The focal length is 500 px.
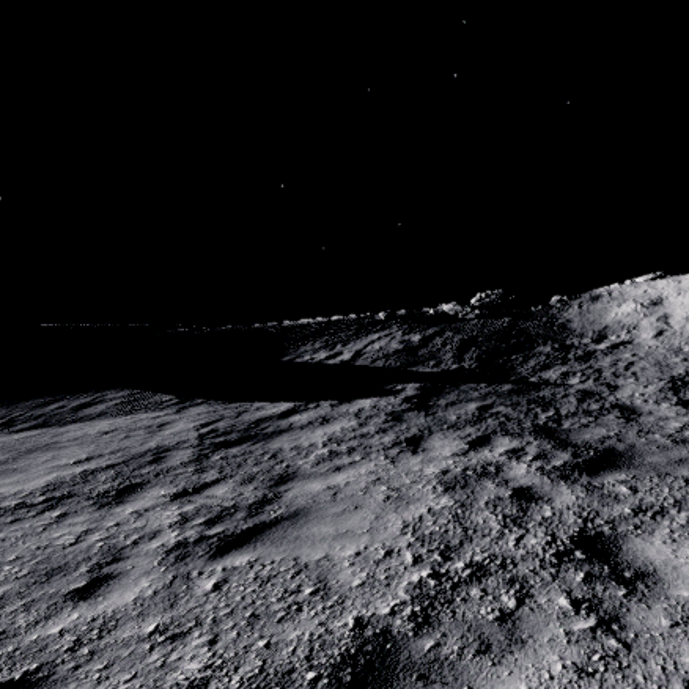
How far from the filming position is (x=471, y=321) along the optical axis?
745 inches

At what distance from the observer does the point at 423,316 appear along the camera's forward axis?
2210 cm

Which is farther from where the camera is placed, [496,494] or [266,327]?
[266,327]

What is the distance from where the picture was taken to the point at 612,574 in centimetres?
350

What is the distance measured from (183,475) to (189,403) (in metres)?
6.08

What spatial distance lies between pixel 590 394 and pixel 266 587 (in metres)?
8.26

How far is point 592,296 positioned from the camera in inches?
767

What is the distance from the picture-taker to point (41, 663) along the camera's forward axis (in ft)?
11.3

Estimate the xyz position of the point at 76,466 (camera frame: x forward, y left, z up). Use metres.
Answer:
(8.53, 4.26, -1.96)

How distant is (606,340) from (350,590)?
527 inches

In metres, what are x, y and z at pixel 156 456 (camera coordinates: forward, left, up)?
(8.60, 3.04, -1.85)

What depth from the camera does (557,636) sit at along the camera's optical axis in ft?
9.61

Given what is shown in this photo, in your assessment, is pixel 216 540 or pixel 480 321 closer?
pixel 216 540

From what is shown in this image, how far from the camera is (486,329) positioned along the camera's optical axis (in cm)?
1767

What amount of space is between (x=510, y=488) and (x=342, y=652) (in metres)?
3.05

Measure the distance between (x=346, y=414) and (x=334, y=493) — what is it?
418 centimetres

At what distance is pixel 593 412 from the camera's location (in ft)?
28.5

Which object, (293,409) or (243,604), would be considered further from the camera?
(293,409)

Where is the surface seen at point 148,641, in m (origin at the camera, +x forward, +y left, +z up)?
(3.51, 1.29, -1.98)

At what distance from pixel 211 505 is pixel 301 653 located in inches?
127

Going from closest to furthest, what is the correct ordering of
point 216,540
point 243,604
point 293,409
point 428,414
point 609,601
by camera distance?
1. point 609,601
2. point 243,604
3. point 216,540
4. point 428,414
5. point 293,409

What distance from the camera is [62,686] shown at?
3.17m

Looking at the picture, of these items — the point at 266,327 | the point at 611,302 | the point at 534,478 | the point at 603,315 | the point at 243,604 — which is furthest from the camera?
the point at 266,327
